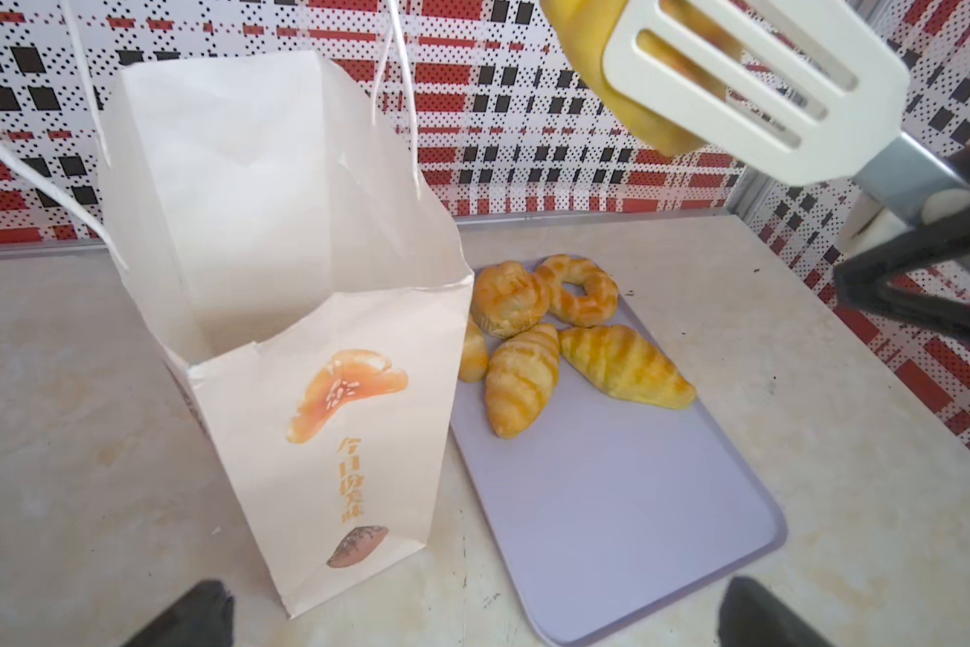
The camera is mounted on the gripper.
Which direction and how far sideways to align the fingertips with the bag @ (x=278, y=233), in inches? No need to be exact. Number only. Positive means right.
-6
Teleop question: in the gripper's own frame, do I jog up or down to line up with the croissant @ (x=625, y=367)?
down
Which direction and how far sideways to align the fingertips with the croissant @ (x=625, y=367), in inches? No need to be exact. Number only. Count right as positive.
+6
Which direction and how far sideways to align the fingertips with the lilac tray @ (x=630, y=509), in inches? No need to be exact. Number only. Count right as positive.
+6
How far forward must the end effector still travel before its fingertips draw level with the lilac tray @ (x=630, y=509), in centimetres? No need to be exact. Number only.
27
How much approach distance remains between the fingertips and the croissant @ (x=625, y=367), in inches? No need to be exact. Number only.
14
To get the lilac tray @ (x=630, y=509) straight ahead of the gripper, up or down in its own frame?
down
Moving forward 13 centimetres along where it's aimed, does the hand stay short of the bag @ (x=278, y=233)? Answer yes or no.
Yes
